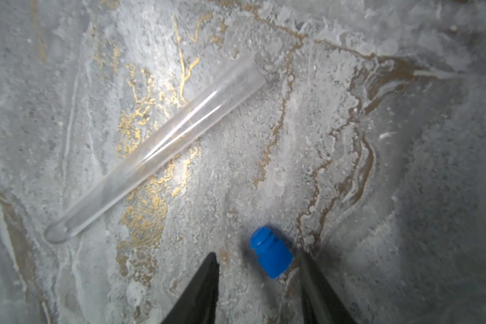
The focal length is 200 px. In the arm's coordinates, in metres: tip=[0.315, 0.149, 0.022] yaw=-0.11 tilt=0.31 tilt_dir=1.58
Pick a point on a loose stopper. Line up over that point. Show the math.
Loose stopper: at (272, 253)
Going straight down, the gripper lands at: (263, 258)
Offset right in the image ≈ 0.005 m
Offset up in the image ≈ 0.004 m
Image right, in the arm's axes = (cos(yaw), sin(yaw)) = (cos(-0.11), sin(-0.11)) = (0.994, -0.110)
Image up, in the arm's axes = (-sin(yaw), cos(yaw)) = (0.110, 0.994)
Move = offset right · image right + offset up · image up = 0.005 · (0.994, -0.110) + 0.004 · (0.110, 0.994) = (0.005, 0.003) m
New position = tip + move = (0.315, 0.149) + (0.005, 0.003) = (0.320, 0.152) m
Distance to move = √(0.005² + 0.003²) = 0.006 m
Lined up already (within 0.02 m)? 0.006 < 0.02, so yes
